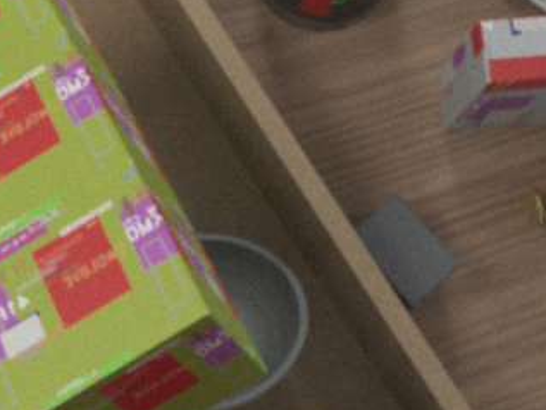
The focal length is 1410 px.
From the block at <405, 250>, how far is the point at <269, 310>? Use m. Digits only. 0.066
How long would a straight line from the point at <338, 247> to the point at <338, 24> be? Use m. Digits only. 0.136
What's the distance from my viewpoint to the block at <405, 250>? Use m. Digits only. 0.625
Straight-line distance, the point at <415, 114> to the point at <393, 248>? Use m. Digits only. 0.084
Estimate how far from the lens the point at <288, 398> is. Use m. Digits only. 0.642
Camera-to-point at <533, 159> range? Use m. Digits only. 0.681
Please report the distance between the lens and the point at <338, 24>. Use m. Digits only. 0.673
